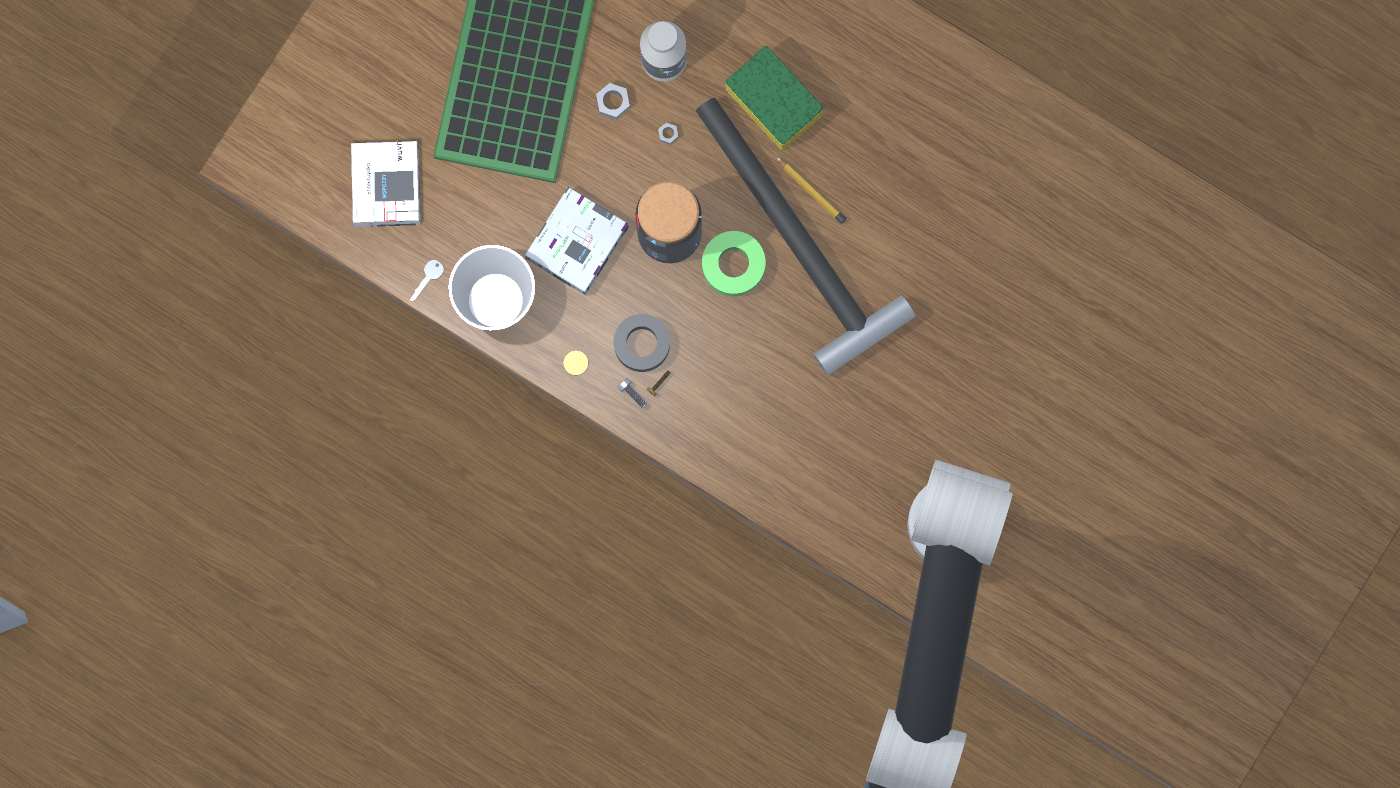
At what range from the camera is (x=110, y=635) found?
18.421 feet

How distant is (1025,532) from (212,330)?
1.338 metres

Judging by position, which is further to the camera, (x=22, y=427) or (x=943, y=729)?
(x=22, y=427)

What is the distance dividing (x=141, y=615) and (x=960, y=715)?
1009 millimetres

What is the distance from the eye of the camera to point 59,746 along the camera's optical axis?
5596 millimetres

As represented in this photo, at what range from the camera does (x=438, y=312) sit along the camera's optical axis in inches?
188.04

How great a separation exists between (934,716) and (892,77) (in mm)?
778

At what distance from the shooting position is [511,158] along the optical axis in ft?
15.688

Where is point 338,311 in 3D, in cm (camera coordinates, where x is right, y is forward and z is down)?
(-44.7, 567.0, -10.2)

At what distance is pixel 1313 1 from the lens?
18.760 ft

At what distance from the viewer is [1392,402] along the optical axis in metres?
4.757

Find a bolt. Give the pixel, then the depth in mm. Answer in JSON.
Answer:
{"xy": [631, 392], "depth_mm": 4752}

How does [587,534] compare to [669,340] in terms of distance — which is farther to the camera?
[587,534]

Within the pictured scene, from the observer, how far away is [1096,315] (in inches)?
187.88

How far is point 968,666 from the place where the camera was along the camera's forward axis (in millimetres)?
5604

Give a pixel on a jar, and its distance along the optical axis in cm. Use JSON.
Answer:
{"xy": [669, 222], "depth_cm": 466.3}

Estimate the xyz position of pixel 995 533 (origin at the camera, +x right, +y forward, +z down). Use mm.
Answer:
(278, 4314, 131)

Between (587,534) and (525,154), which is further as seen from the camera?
(587,534)

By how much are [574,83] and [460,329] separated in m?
0.284
